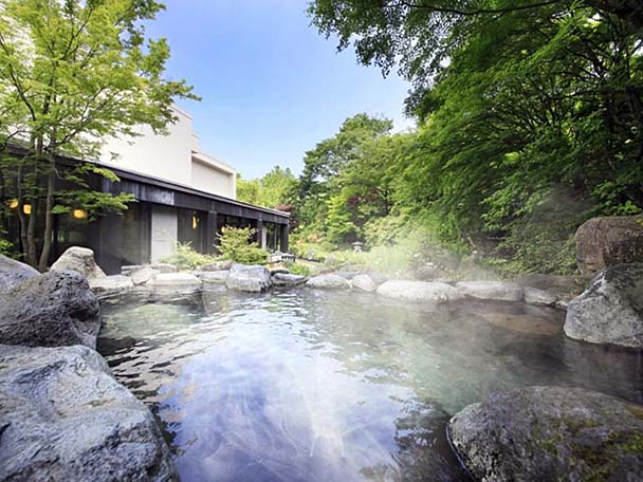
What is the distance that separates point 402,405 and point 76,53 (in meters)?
10.3

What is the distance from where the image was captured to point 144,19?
8367mm

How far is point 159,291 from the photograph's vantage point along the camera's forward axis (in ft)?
26.0

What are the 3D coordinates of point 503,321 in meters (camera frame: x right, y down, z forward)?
(3.46, 1.53, 5.24)

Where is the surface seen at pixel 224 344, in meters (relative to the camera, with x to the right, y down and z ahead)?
(-1.43, 1.53, 4.18)

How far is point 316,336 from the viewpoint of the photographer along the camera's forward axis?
183 inches

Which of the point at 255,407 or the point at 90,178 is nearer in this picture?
the point at 255,407

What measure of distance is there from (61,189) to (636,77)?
13469mm

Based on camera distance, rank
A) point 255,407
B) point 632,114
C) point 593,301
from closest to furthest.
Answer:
1. point 255,407
2. point 593,301
3. point 632,114

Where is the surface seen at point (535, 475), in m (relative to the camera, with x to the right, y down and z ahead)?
(1.19, 1.30, 1.53)

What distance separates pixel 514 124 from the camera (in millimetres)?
6471

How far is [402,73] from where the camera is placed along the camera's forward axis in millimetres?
5736

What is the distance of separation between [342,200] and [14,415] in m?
19.9

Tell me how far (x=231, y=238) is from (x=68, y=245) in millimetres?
5259

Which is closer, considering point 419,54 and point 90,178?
point 419,54

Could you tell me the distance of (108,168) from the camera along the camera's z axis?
8945 mm

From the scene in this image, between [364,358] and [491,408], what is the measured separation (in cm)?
192

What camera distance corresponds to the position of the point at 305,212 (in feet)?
90.7

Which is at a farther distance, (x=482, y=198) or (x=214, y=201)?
(x=214, y=201)

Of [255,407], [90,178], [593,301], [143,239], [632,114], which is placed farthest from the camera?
[143,239]

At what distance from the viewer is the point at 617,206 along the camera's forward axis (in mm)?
5803

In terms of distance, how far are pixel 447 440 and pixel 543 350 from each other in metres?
2.67

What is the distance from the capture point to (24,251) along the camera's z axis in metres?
7.80
